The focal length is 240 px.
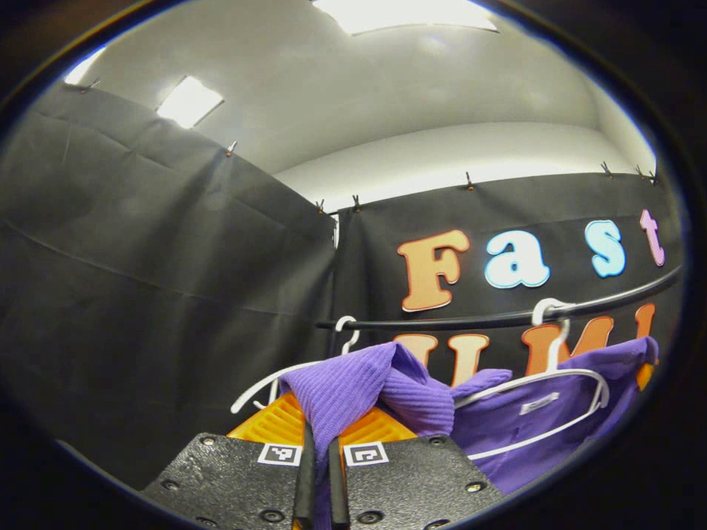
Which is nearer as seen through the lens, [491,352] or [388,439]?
[388,439]

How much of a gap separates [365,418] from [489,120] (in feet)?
8.671

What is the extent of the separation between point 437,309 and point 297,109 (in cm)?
216.5

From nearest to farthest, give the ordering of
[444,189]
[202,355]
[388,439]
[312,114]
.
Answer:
1. [388,439]
2. [202,355]
3. [444,189]
4. [312,114]

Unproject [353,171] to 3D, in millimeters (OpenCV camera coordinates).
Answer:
(24, -1010, 2095)

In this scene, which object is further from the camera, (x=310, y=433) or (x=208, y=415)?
(x=208, y=415)

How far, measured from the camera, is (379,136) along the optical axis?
209.2 cm

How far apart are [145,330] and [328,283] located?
73.8 centimetres

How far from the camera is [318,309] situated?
90.9 centimetres

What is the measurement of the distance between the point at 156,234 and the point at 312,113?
78.88 inches

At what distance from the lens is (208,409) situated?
1.455 ft

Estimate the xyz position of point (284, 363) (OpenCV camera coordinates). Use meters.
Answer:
(-0.221, 0.374, 0.705)

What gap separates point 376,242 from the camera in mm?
1002

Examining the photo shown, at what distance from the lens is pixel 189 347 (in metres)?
0.470

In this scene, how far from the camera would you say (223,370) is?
52.9cm

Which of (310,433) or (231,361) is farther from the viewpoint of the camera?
(231,361)

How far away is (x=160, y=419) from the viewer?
315 millimetres

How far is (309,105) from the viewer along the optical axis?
1.657m

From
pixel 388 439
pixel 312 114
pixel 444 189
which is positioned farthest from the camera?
pixel 312 114

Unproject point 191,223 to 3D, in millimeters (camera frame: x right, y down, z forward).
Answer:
(-457, -137, 552)

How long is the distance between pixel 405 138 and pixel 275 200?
6.027 feet

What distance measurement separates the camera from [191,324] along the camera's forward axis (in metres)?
0.495

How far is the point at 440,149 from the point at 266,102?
1.632 m
